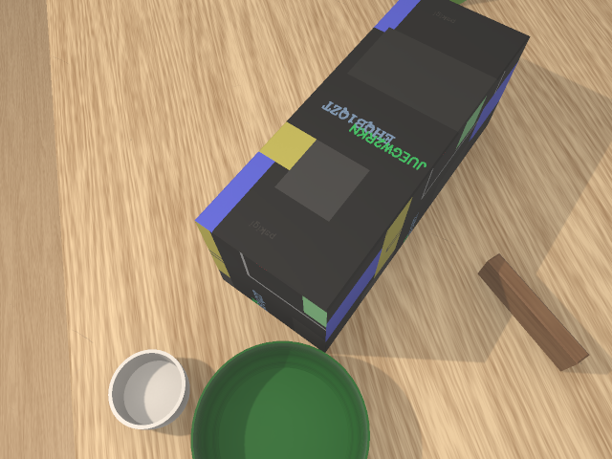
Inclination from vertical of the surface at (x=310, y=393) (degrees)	90
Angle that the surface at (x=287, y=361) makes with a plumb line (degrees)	36
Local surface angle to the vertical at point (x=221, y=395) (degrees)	30
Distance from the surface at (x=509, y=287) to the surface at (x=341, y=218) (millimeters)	102
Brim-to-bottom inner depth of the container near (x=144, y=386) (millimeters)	13
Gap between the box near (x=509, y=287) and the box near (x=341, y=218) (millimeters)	42
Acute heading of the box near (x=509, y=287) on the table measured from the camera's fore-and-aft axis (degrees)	30
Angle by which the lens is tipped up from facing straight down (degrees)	26
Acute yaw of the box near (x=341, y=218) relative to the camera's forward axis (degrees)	39
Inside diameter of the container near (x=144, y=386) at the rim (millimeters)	33
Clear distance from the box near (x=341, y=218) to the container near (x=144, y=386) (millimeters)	47
